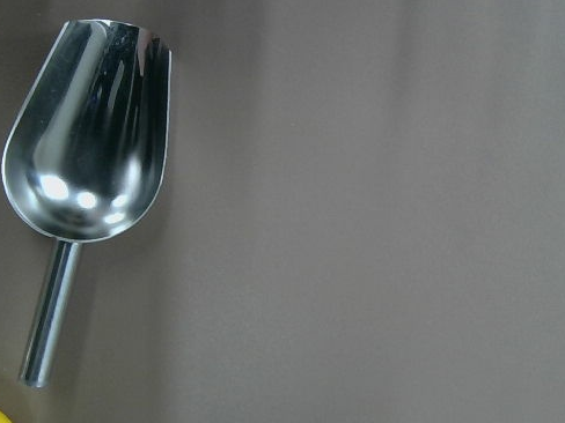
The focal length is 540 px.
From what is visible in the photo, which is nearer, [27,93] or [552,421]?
[27,93]

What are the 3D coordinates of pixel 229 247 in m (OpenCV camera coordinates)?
(-0.038, 0.026, 0.390)

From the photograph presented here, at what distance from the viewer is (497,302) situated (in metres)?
0.402

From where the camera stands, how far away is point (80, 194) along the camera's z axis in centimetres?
34.7

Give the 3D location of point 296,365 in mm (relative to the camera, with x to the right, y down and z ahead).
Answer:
(11, 116, 405)

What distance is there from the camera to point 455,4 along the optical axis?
36.8 cm

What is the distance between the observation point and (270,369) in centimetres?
40.5

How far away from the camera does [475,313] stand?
403 mm

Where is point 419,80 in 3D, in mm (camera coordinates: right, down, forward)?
(97, -93, 375)

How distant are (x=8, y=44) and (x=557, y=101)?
0.386 m

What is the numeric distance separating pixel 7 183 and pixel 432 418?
1.135 feet

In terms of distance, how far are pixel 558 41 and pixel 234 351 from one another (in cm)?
32.7

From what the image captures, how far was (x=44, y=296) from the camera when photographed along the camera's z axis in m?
0.342

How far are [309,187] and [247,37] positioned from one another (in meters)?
0.113

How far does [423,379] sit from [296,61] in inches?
10.09

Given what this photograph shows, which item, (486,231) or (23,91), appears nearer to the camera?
(23,91)

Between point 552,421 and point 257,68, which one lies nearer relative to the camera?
point 257,68

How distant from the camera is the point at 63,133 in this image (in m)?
0.347

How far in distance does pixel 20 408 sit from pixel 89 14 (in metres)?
0.289

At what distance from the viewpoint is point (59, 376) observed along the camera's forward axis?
0.401m

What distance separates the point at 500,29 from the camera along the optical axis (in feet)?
1.219
